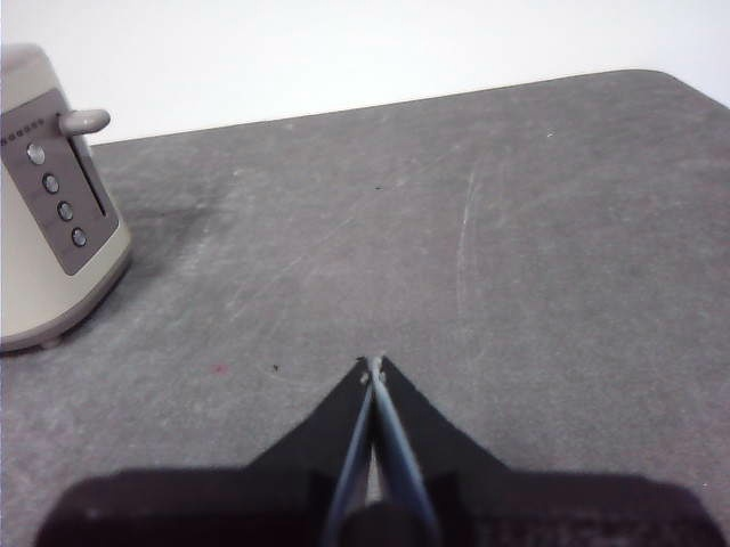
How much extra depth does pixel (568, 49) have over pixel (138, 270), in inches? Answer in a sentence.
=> Relative to the camera, pixel (568, 49) is deeper than pixel (138, 270) by 10.2in.
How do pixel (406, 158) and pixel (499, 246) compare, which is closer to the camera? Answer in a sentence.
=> Of pixel (406, 158) and pixel (499, 246), nearest the camera position is pixel (499, 246).
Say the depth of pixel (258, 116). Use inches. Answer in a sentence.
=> From where the picture was taken, pixel (258, 116) is about 30.0in away.
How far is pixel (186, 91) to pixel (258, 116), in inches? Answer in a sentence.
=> The direct distance between pixel (186, 91) and pixel (258, 116) works out to 4.2in.
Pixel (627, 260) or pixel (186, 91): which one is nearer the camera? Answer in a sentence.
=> Of pixel (627, 260) and pixel (186, 91), nearest the camera position is pixel (627, 260).
